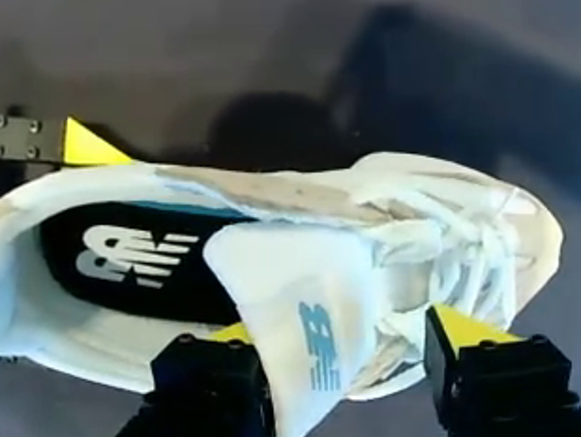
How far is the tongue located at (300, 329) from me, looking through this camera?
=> Maybe 10.7cm.
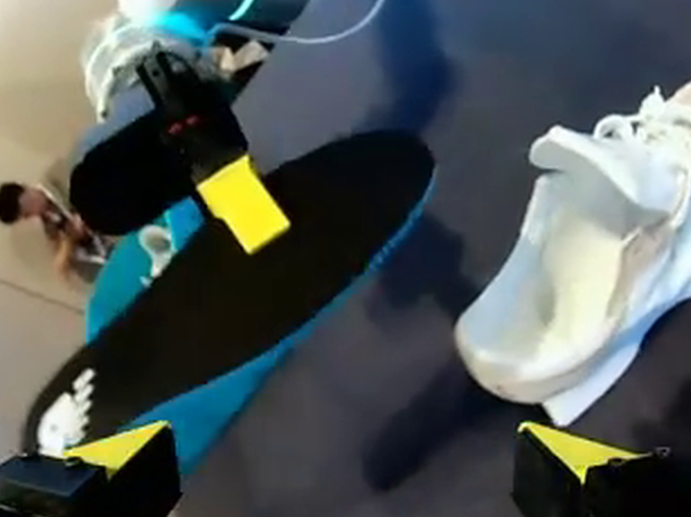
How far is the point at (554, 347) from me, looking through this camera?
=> Maybe 25.5cm.
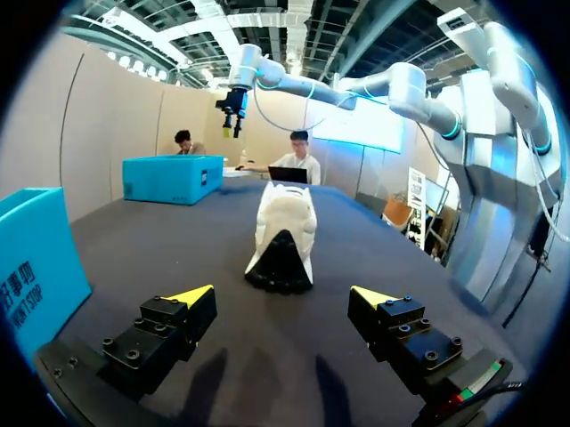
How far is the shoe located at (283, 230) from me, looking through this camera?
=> Maybe 21.2cm.
